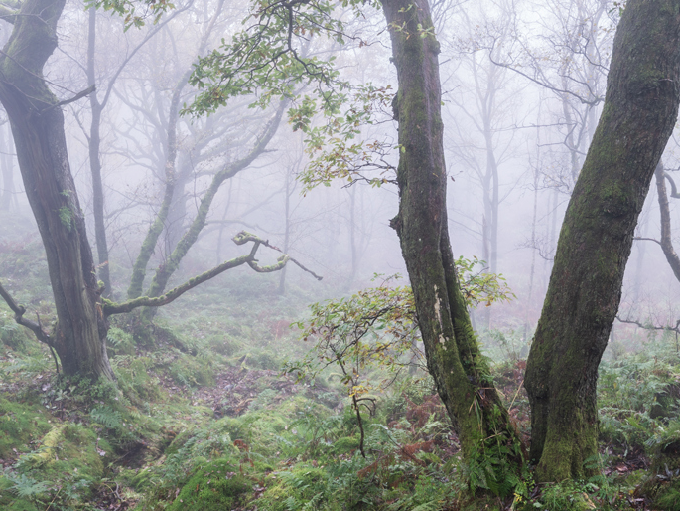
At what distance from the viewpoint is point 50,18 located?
9830 mm

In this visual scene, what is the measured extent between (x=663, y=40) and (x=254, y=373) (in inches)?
453

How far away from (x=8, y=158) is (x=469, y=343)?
40.0 metres

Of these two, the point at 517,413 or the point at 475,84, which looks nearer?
the point at 517,413

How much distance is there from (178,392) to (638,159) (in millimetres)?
9743

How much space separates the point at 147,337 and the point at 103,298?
328 cm

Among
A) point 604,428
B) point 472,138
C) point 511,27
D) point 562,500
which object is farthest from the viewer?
point 472,138

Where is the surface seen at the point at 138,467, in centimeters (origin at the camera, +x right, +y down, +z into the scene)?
(-259, 286, 811)

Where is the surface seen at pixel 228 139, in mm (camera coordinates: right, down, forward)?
(-4052, -4593, 22543)

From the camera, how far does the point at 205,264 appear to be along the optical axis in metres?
28.6

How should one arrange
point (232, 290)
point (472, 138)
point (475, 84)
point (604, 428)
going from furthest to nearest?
point (472, 138), point (475, 84), point (232, 290), point (604, 428)

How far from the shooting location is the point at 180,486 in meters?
5.79

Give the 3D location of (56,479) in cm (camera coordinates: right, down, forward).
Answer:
(-312, 256, 706)

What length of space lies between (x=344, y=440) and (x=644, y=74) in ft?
14.1

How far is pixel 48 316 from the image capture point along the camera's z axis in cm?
1400

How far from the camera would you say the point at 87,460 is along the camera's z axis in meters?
7.74

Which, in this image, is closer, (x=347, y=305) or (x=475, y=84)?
(x=347, y=305)

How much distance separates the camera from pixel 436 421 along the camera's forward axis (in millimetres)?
5824

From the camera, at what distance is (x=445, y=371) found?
4002 mm

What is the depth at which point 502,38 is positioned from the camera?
16.4 m

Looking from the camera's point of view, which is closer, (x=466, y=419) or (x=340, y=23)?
(x=466, y=419)

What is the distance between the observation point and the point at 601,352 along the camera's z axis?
3537mm

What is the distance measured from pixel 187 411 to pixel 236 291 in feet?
44.8
